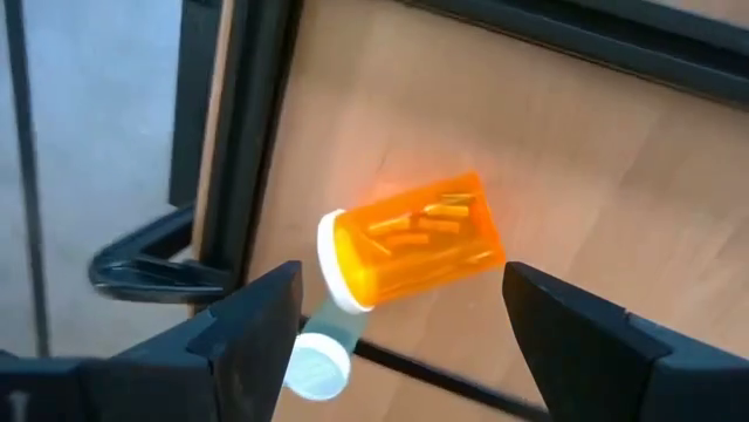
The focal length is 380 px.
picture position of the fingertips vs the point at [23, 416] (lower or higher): Higher.
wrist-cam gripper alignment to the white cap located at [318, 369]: 0.031 m left and 0.054 m down.
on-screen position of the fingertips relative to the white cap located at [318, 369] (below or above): Above.
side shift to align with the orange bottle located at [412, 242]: 0.008 m right.
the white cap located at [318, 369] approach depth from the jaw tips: 0.017 m.
